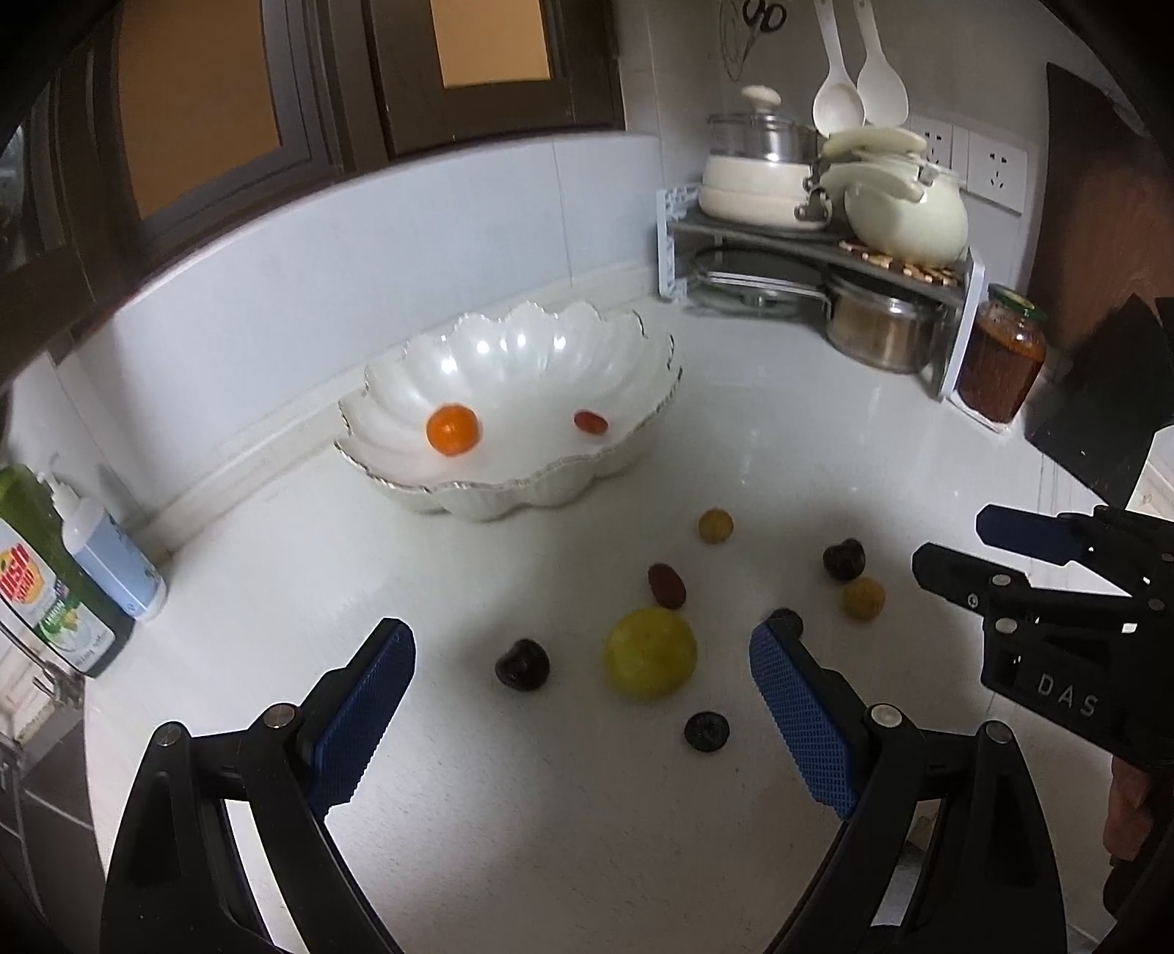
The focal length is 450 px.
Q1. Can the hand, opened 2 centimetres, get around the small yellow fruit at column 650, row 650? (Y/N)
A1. N

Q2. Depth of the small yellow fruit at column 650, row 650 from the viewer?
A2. The camera is 20.2 centimetres from the small yellow fruit at column 650, row 650.

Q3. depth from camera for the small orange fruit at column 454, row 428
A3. It's about 35.7 centimetres away.

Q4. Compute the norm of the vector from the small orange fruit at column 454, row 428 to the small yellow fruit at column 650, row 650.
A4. ~24.3 centimetres

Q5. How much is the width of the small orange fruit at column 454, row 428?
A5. I'd estimate 4.6 centimetres.

